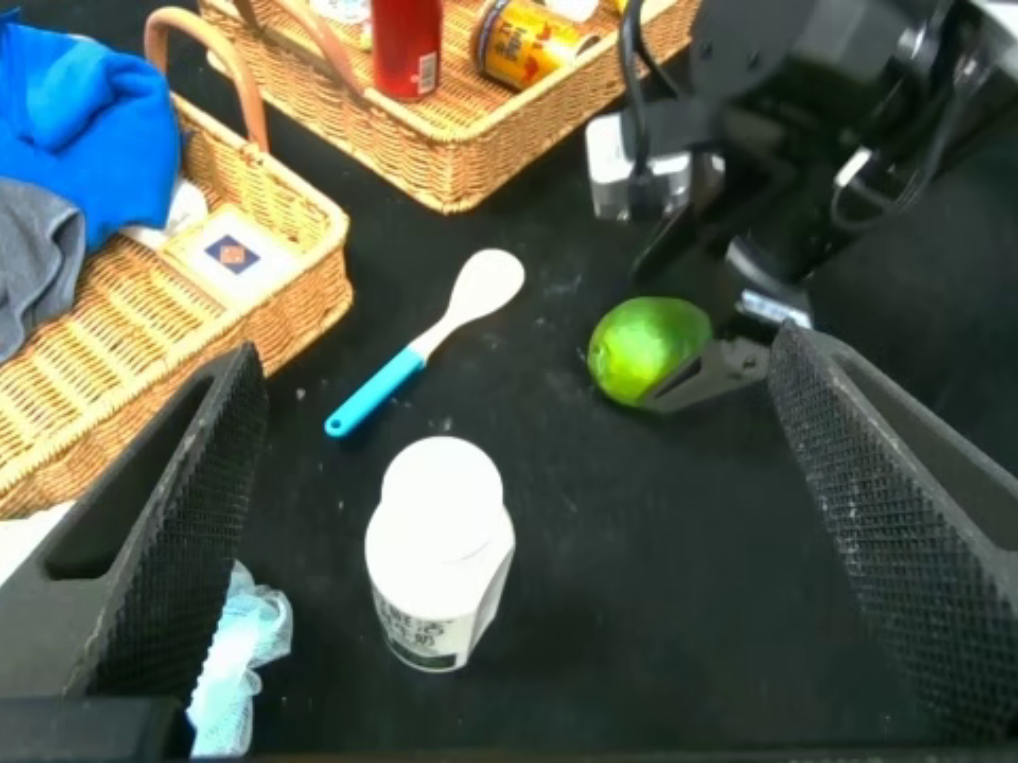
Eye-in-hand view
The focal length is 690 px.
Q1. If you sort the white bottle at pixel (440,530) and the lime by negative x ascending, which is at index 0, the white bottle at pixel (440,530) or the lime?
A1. the lime

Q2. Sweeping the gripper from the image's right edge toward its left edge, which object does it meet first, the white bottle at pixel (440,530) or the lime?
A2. the lime

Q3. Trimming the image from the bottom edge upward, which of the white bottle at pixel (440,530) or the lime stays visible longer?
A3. the lime

